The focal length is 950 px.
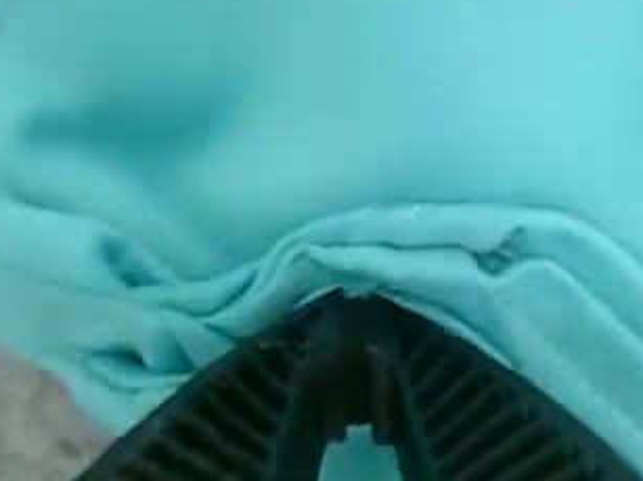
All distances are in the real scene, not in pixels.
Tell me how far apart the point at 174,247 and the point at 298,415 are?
28mm

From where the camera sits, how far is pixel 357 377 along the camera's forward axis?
120 millimetres

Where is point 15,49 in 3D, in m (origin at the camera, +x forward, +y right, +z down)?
(0.114, -0.035, -0.022)

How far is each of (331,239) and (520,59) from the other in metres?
0.032

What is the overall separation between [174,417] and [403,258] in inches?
1.29

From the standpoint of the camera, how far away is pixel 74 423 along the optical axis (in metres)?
0.134

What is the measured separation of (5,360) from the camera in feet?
0.430

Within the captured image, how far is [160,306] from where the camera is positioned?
12.1 centimetres

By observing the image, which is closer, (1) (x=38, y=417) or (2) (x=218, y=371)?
(2) (x=218, y=371)

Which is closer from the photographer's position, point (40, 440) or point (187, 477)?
point (187, 477)

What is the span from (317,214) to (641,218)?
0.040m

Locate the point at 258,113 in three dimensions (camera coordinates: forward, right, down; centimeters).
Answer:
(11.4, -0.7, -1.5)

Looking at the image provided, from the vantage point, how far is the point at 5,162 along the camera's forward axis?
4.67 inches

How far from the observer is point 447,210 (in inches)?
4.53

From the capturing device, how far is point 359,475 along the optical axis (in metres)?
0.129

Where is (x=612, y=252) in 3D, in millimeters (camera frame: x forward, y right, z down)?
(115, 36, 2)

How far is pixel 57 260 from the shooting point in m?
0.119

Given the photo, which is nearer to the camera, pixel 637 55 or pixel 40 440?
pixel 637 55

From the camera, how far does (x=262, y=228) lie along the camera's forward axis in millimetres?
119
